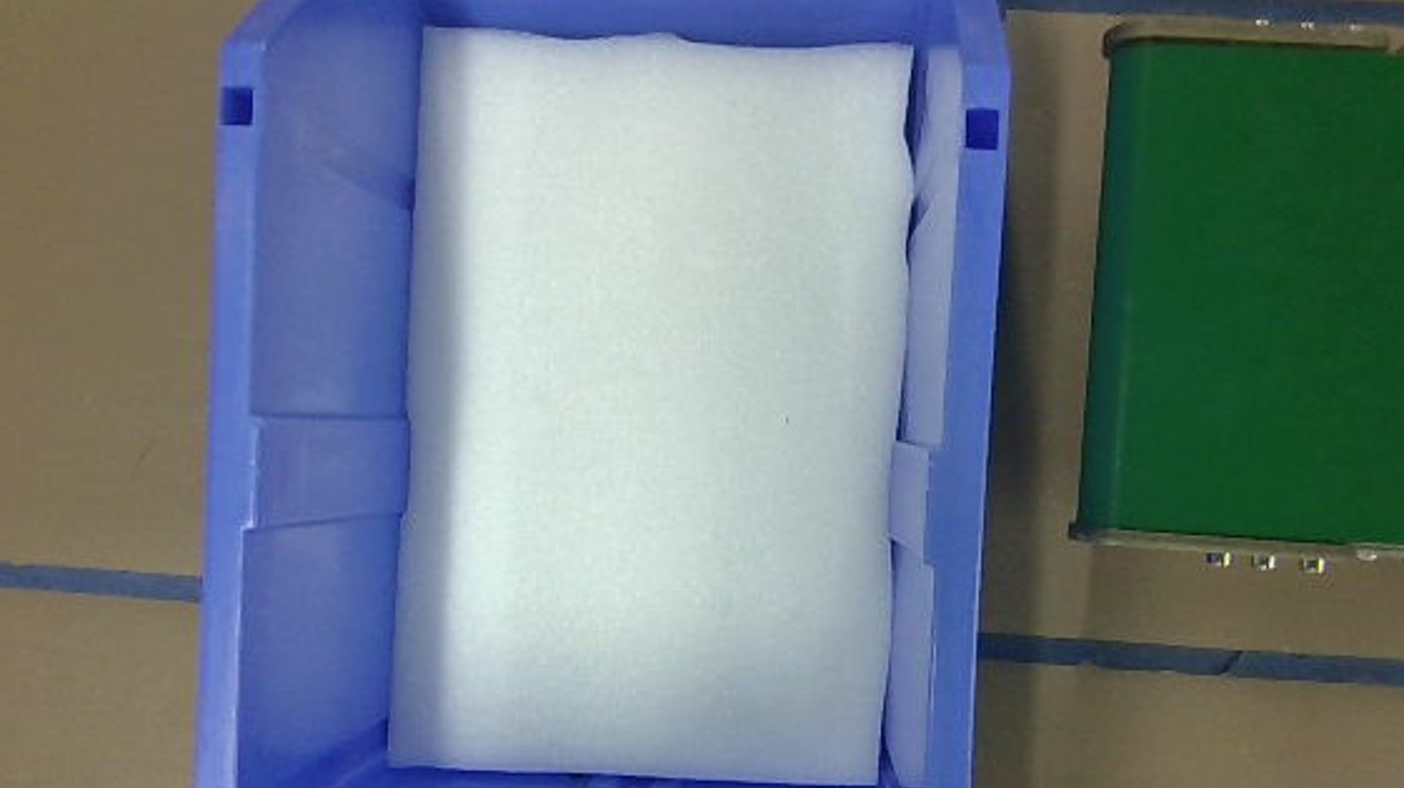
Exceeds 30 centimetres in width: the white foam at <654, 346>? No.
